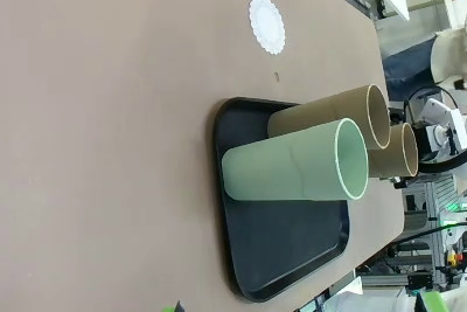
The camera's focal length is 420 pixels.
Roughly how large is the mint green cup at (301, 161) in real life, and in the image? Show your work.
True size ≈ 17.0 cm
Opposite edges: (222, 166), (366, 158)
Apparent size = √((366 − 222)² + (166 − 158)²) = 144 px
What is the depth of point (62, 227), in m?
0.317
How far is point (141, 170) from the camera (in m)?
0.402
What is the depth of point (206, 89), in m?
0.500
